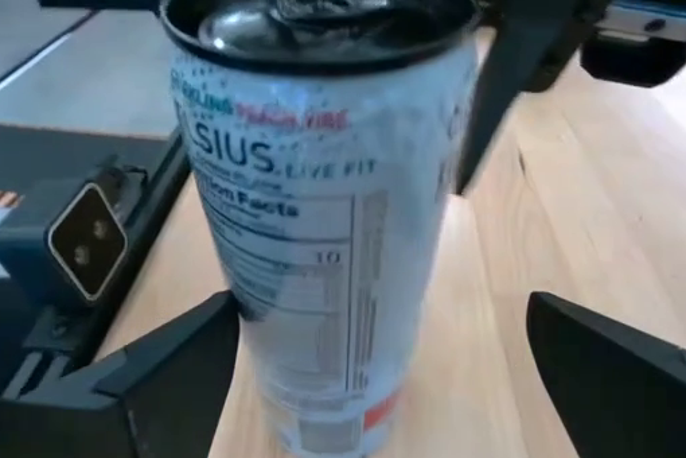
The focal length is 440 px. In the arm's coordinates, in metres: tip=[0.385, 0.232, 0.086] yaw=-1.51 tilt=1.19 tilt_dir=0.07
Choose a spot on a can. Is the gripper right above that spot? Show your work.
Can: at (323, 109)
Going straight down, the gripper lands at: (380, 358)
Gap right in the image ≈ -0.012 m
Gap up in the image ≈ -0.009 m, after correcting for the viewing angle (in raw pixels, the point is above the landing spot)
Image right, in the arm's axes = (cos(yaw), sin(yaw)) = (cos(-1.51), sin(-1.51)) = (0.061, -0.998)
Image up, in the arm's axes = (-sin(yaw), cos(yaw)) = (0.998, 0.061)
Move = gap right × image right + gap up × image up = -0.012 × (0.061, -0.998) + (-0.009) × (0.998, 0.061) = (-0.010, 0.011) m
Target = tip + move = (0.385, 0.232) + (-0.010, 0.011) = (0.375, 0.243) m
Distance to move = √((-0.010)² + 0.011²) = 0.015 m
Lined up (within 0.02 m)? 0.015 < 0.02, so yes
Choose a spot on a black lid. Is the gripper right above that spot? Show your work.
Black lid: at (306, 33)
Going straight down, the gripper lands at: (380, 358)
Gap right in the image ≈ -0.015 m
Gap up in the image ≈ 0.005 m
Image right, in the arm's axes = (cos(yaw), sin(yaw)) = (cos(-1.51), sin(-1.51)) = (0.061, -0.998)
Image up, in the arm's axes = (-sin(yaw), cos(yaw)) = (0.998, 0.061)
Move = gap right × image right + gap up × image up = -0.015 × (0.061, -0.998) + 0.005 × (0.998, 0.061) = (0.004, 0.015) m
Target = tip + move = (0.385, 0.232) + (0.004, 0.015) = (0.389, 0.247) m
Distance to move = √(0.004² + 0.015²) = 0.016 m
Lined up (within 0.02 m)? 0.016 < 0.02, so yes
